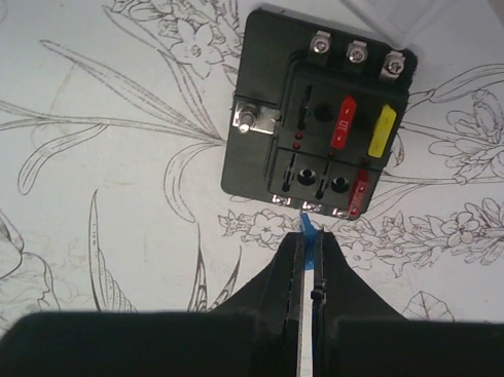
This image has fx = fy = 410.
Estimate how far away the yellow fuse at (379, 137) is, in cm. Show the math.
Real size ≈ 2.0 cm
Edges: (373, 156), (390, 108)
Apparent size = sqrt((390 - 373)^2 + (156 - 108)^2) = 51 px
Distance = focal length * real size / apparent size = 410 * 2.0 / 51 = 16.1 cm
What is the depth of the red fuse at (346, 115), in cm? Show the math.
Real size ≈ 2.0 cm
Edges: (336, 148), (352, 96)
Apparent size = sqrt((352 - 336)^2 + (148 - 96)^2) = 54 px
Distance = focal length * real size / apparent size = 410 * 2.0 / 54 = 15.2 cm
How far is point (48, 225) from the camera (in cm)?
21.6
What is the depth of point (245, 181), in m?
0.193
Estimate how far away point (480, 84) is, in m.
0.172
